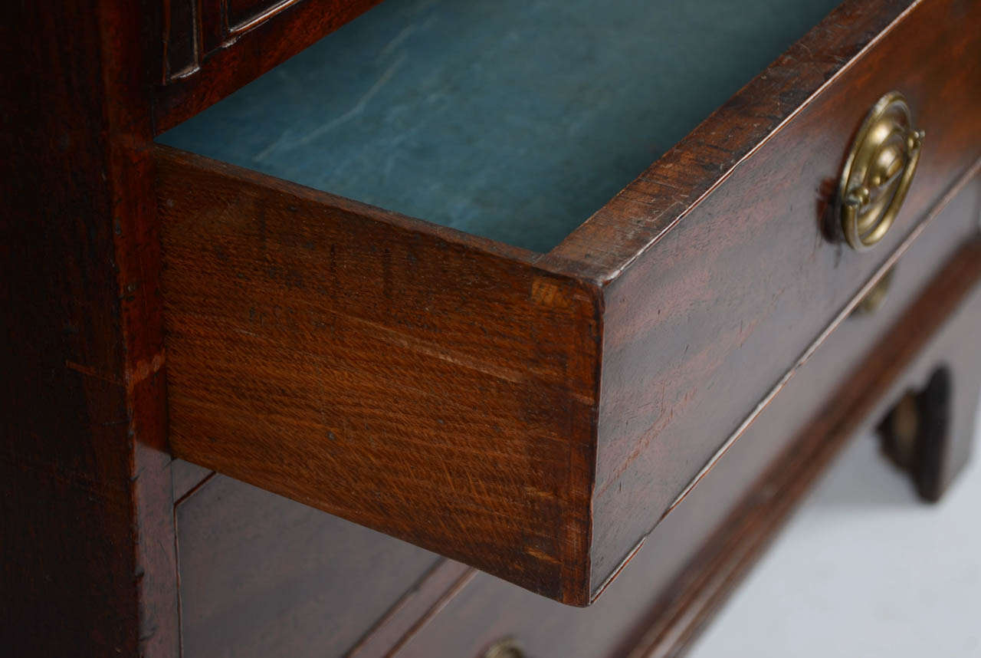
[request] What depth would a depth sensor at the camera report for the brass handle ring at pixel [879, 172]? Tell me briefly.
[reply] Maybe 0.846 meters.
